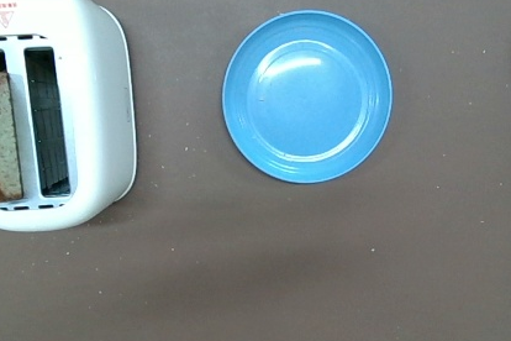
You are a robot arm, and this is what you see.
Once the photo is flipped top to bottom, which side of the frame holds the toaster, right or left? Answer: Left
If the toaster were slid sideways to the nearer side edge of the photo, which edge would it reach, right or left? Answer: Left
